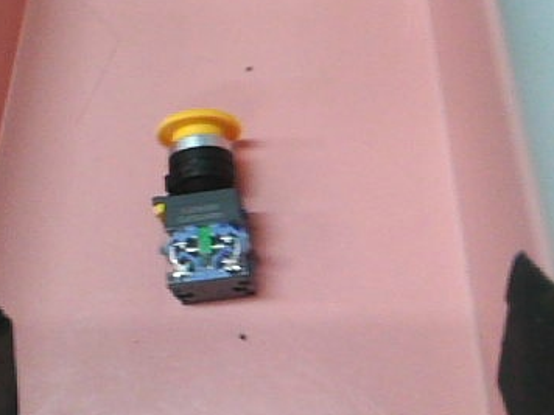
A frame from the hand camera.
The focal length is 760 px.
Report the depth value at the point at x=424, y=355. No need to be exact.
0.31 meters from the camera.

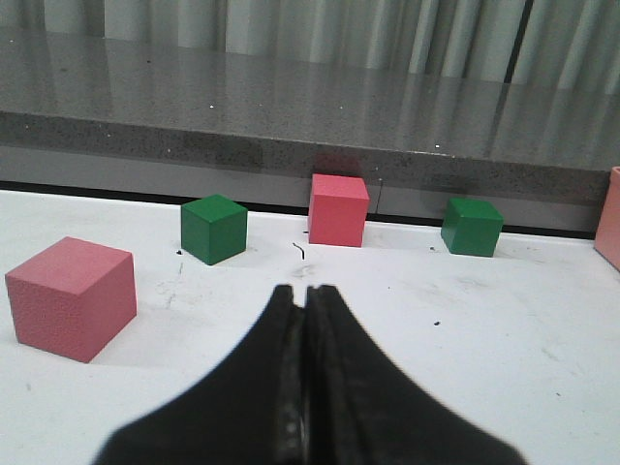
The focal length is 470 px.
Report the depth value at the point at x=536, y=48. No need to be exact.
1.13 meters from the camera.

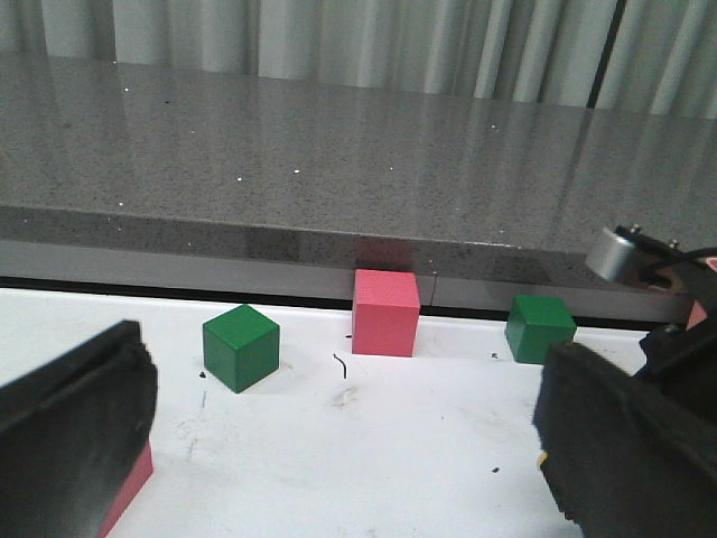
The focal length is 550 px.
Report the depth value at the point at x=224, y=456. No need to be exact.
0.41 meters from the camera.

